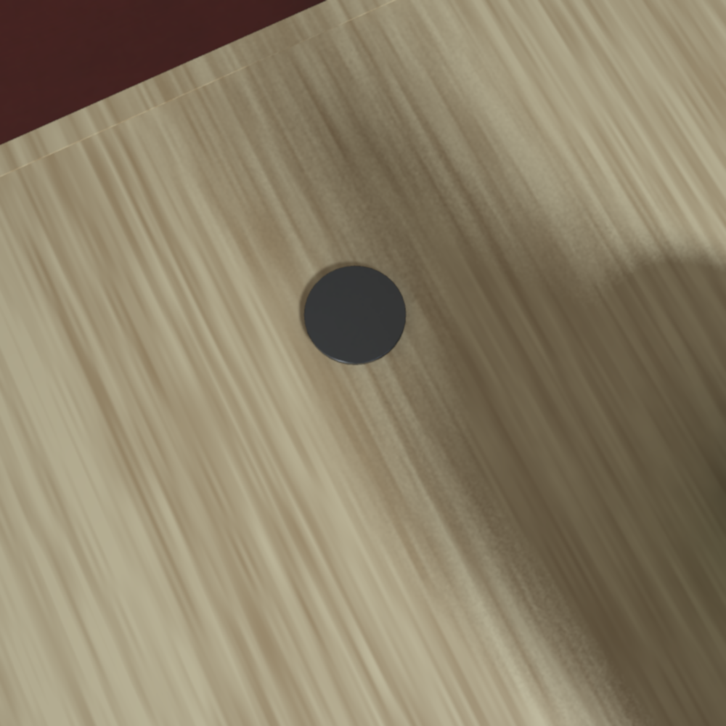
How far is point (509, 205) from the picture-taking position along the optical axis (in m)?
0.254

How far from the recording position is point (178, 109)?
261 mm

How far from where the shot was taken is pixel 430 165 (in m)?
0.257

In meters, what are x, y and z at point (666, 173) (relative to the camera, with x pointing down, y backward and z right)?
(-0.049, -0.257, 0.078)

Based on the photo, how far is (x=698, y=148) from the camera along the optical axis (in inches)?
10.17

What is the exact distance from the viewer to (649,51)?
26.5cm

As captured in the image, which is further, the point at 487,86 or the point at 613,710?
the point at 487,86

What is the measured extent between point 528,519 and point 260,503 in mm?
64

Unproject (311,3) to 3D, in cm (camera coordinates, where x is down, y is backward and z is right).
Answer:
(-29.9, -82.5, -4.3)

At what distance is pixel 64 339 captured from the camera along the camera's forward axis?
0.806 feet

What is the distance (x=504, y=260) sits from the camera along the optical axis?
0.251m

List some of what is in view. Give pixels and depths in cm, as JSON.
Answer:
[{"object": "coin", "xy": [355, 315], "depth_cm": 24.5}]

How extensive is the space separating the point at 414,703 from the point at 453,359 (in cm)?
8.1

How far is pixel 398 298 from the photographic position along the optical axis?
0.246 meters

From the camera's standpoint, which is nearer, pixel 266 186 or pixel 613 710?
pixel 613 710

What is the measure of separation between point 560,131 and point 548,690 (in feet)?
0.458

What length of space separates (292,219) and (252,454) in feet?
0.201
